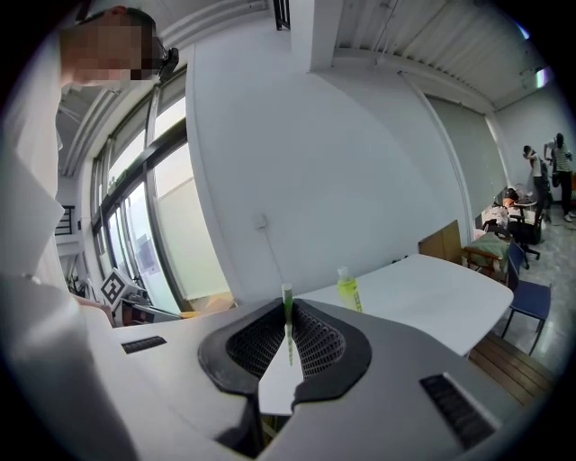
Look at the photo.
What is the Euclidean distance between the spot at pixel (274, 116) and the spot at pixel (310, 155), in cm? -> roughly 40.5 centimeters
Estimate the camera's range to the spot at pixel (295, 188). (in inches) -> roughly 32.2 inches
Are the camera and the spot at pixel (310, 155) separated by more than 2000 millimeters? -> no
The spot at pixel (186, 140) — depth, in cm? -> roughly 118.1 centimeters
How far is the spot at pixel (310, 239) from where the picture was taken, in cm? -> roughly 83.0 centimeters
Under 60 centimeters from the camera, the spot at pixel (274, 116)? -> no
